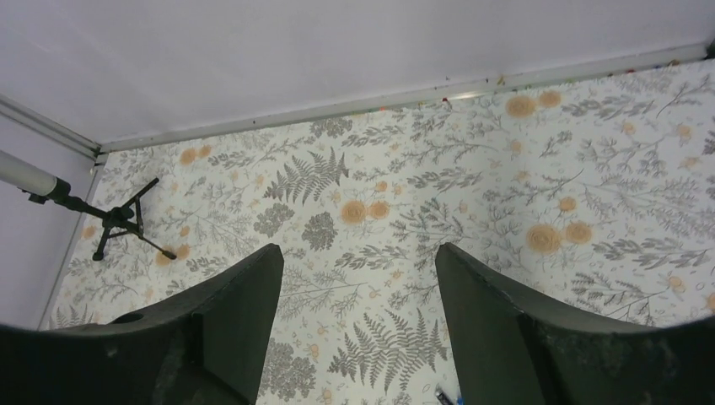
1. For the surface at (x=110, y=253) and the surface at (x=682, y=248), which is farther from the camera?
the surface at (x=110, y=253)
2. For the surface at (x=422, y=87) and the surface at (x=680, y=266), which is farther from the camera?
the surface at (x=422, y=87)
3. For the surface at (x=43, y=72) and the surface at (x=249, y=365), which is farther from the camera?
the surface at (x=43, y=72)
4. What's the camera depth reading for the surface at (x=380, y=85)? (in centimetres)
approximately 60.8 cm
